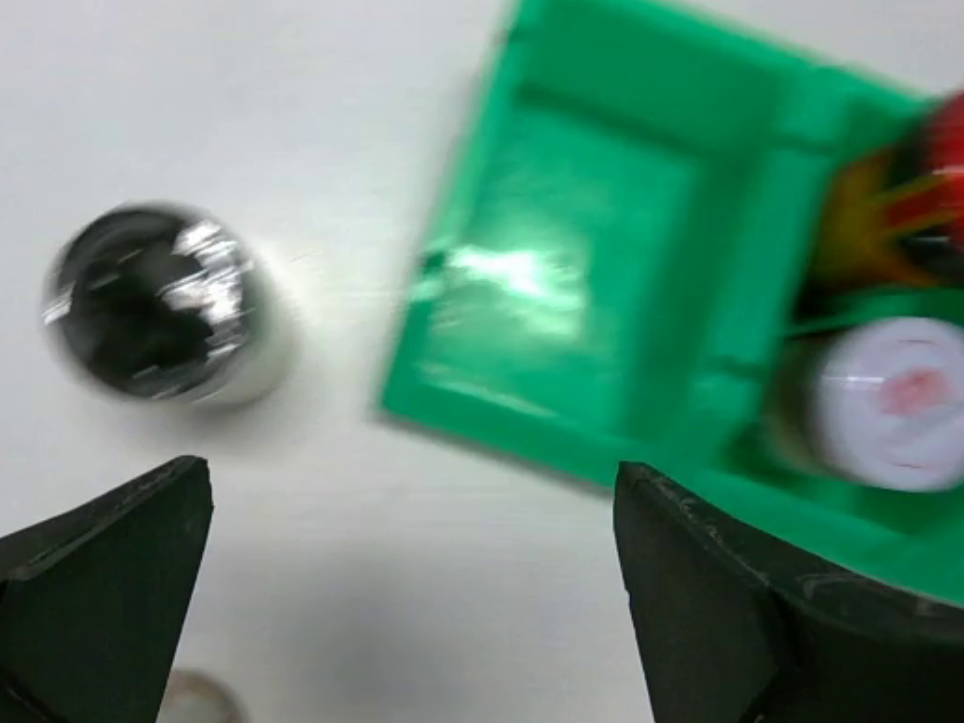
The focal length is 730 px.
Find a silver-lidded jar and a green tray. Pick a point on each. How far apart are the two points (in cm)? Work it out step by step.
Silver-lidded jar: at (162, 309), depth ≈ 22.0 cm
Green tray: at (617, 253), depth ≈ 34.3 cm
Difference across the image ≈ 17.3 cm
Depth difference = 34.3 - 22.0 = 12.3 cm
Total distance = √(difference across the image² + depth difference²) = √(17.3² + 12.3²) = 21.2 cm
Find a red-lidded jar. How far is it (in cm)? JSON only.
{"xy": [938, 209], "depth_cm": 22.0}
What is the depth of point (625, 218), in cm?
34.3
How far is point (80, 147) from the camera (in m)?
0.329
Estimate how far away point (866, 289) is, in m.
0.278
